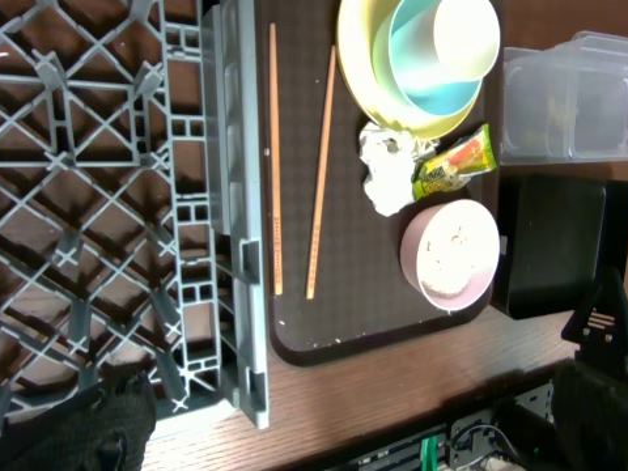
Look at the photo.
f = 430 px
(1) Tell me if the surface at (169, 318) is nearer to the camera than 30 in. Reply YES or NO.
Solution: YES
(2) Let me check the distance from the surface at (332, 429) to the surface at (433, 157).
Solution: 12.2 in
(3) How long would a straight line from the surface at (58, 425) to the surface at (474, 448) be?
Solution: 22.9 in
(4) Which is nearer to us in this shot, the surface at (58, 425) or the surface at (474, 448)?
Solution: the surface at (58, 425)
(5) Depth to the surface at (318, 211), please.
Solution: 16.2 in
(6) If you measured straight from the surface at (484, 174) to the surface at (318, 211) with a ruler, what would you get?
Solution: 8.9 in
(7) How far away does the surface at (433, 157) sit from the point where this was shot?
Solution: 17.1 in
